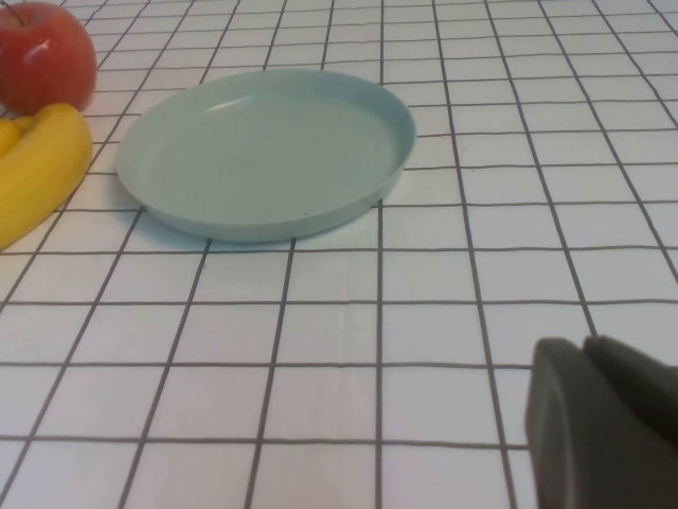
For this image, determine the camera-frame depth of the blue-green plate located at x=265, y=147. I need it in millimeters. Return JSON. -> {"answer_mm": 425}
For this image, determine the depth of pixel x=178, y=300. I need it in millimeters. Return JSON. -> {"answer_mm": 324}
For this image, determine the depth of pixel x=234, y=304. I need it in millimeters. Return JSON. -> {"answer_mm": 319}
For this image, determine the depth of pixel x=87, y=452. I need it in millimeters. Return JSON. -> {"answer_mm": 260}
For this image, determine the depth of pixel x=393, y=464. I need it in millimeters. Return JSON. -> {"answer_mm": 248}
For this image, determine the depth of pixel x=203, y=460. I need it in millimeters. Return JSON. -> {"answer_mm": 254}
